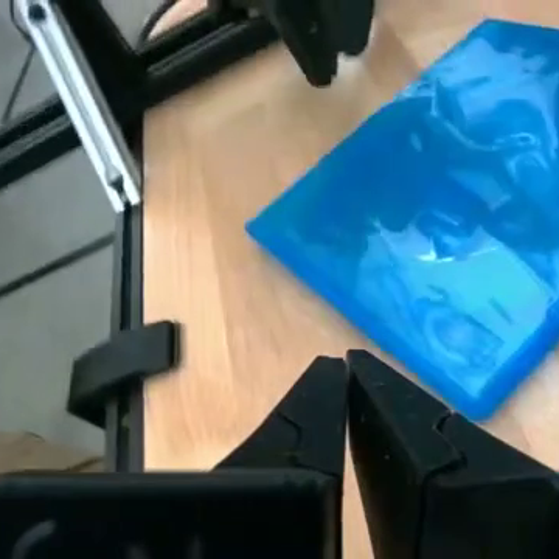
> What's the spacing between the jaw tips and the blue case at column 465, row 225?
10.6 centimeters
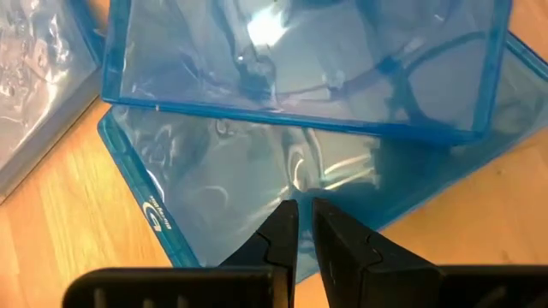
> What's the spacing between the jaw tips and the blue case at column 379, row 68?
6.4 centimeters
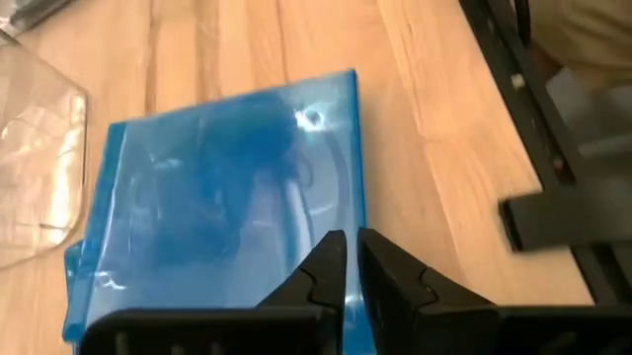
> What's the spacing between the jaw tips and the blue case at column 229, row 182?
8.8 centimeters
